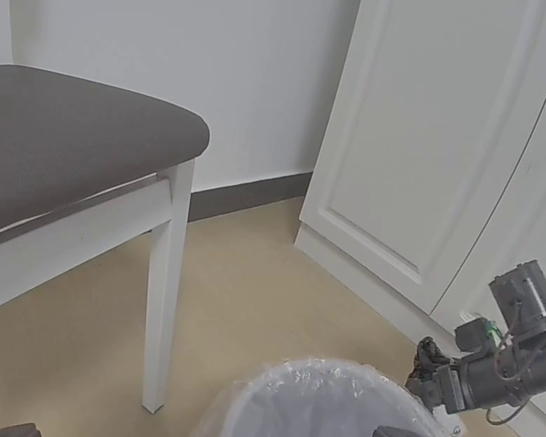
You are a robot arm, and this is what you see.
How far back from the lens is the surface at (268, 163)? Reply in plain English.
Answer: From where the picture was taken, the surface at (268, 163) is about 43.4 inches away.
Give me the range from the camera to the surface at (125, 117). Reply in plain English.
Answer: From the lens, the surface at (125, 117) is about 10.1 inches away.
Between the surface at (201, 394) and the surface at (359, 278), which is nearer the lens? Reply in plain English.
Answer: When the surface at (359, 278) and the surface at (201, 394) are compared by distance to the camera, the closer is the surface at (201, 394).
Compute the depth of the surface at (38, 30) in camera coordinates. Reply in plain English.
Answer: The surface at (38, 30) has a depth from the camera of 19.7 inches.
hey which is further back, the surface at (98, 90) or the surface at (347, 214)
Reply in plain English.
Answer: Comparing the surface at (98, 90) with the surface at (347, 214), the object at greater depth is the surface at (347, 214).
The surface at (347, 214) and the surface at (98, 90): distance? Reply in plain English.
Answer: The distance from the surface at (347, 214) to the surface at (98, 90) is 25.4 inches.
